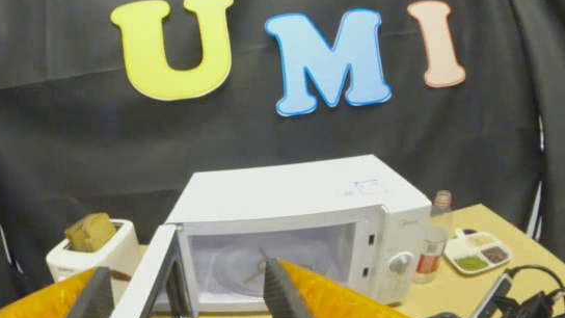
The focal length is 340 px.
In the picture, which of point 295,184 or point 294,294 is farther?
point 295,184

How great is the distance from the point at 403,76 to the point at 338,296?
0.973 meters

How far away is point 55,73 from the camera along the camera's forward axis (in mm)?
733

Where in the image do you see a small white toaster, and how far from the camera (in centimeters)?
(89, 249), 56.4 centimeters

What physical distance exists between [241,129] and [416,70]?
592 millimetres

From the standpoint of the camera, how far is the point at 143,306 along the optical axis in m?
0.304

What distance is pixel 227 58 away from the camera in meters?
0.859

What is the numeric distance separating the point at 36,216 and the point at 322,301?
1013 millimetres

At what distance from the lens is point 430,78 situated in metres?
0.972

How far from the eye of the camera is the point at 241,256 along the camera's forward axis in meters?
0.743

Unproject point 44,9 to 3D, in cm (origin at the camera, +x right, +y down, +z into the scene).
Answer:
(-68.0, -50.1, 69.7)

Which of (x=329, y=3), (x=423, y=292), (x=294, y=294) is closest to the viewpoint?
(x=294, y=294)

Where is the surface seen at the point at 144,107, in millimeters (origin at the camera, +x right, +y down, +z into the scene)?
(-365, -154, 820)

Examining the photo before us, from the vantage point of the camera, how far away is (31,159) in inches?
29.52

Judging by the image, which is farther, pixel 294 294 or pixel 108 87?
pixel 108 87

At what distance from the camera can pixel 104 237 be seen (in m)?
0.618

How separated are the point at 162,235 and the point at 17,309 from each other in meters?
0.411

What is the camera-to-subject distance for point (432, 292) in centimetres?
62.7

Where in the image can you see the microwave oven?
(307, 208)
